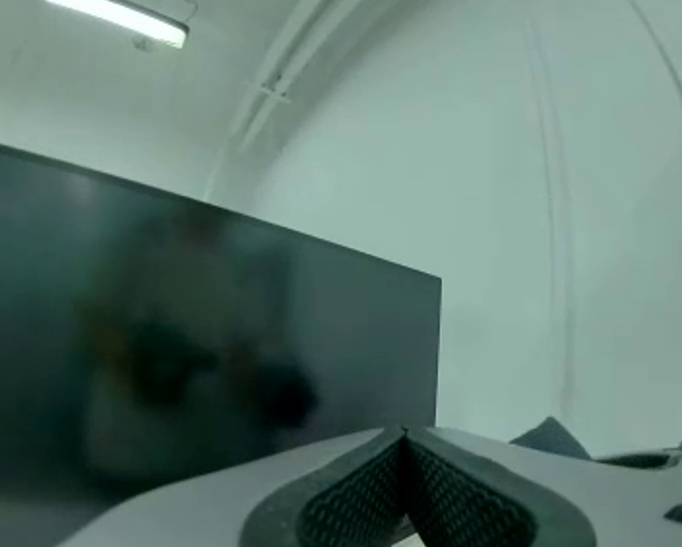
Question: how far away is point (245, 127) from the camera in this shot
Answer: 269.0 cm

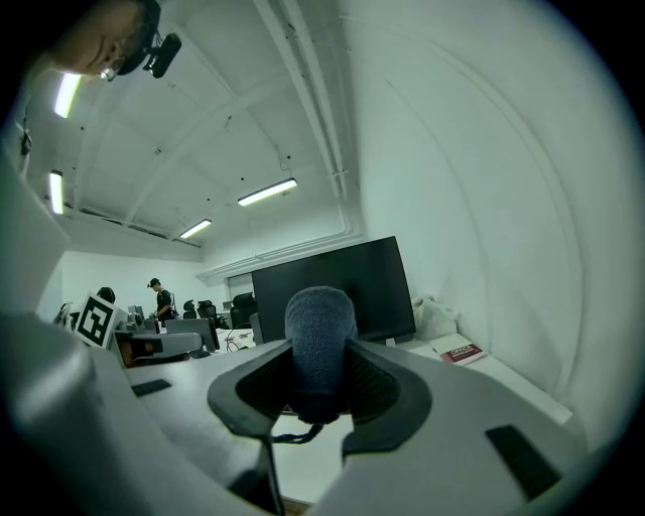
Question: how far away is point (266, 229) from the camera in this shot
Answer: 386.4 cm

